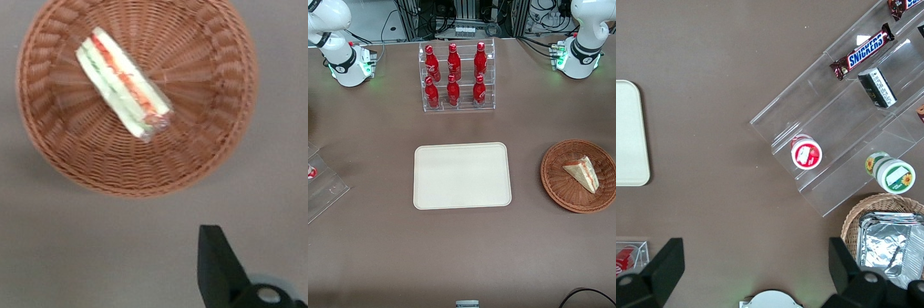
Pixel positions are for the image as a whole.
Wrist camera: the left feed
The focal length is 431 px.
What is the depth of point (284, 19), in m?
0.56
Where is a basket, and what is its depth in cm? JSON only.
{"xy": [47, 112], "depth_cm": 56.0}
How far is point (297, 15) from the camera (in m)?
0.56
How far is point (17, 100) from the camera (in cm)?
58.5
